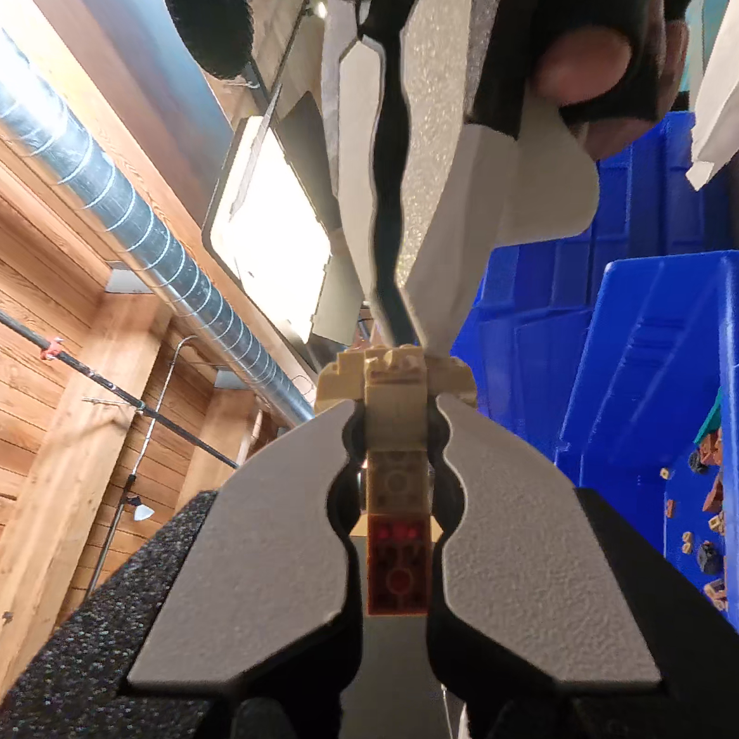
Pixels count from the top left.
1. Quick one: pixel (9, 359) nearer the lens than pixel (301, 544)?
No.
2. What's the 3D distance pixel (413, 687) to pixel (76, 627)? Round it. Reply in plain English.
58 cm
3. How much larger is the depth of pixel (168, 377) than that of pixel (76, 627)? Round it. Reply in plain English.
Around 361 cm deeper.
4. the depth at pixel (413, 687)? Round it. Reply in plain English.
53 cm, roughly.
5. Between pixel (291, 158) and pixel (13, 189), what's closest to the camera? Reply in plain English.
Pixel (291, 158) is closer.
